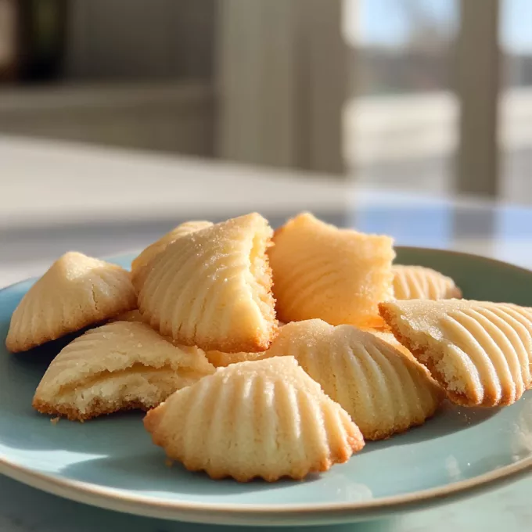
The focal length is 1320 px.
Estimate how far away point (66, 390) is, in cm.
43.9
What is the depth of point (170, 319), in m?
0.452
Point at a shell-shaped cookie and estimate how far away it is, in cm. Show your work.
Location: (255, 424)
Edge pixels: (144, 421), (357, 427)
Apparent size = sqrt((357 - 144)**2 + (427 - 421)**2) = 213 px
Real size ~ 6.3 cm
Depth = focal length * real size / apparent size = 1320 * 6.3 / 213 = 39.0 cm
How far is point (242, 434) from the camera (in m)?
0.388
